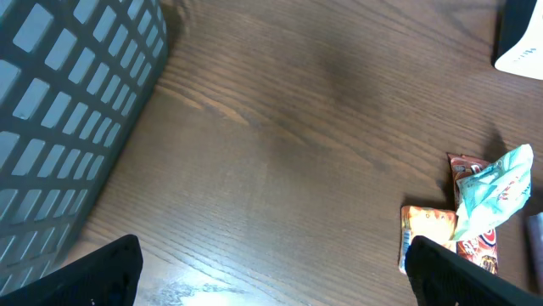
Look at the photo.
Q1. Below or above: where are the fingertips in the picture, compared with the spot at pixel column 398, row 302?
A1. above

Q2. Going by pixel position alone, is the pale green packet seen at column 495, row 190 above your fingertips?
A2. yes

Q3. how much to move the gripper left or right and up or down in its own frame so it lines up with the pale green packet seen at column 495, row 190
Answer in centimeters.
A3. right: 23.4 centimeters; down: 9.0 centimeters

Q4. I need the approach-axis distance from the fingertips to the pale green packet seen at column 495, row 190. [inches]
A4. 6.7 inches

